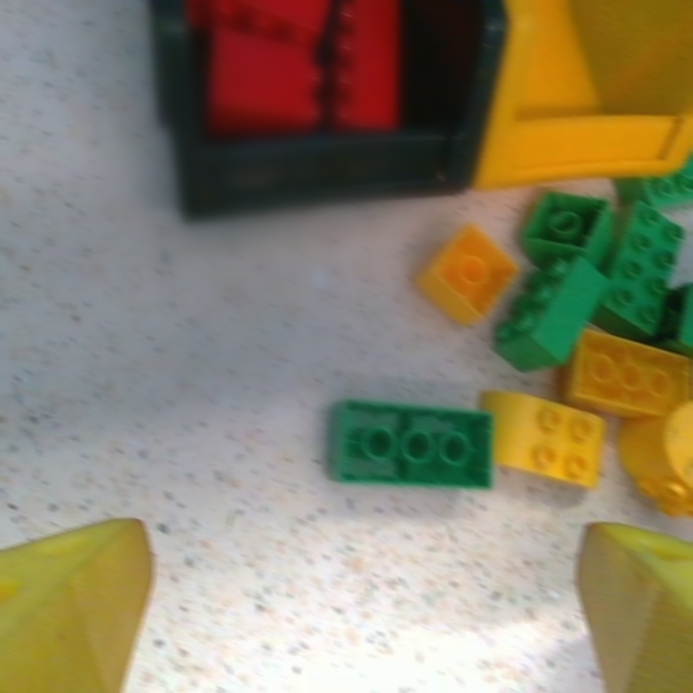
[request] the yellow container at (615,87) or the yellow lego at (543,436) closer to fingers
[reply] yellow lego
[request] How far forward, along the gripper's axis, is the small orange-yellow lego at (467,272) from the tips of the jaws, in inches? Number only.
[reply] 6.7
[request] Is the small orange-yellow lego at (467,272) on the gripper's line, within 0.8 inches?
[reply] nope
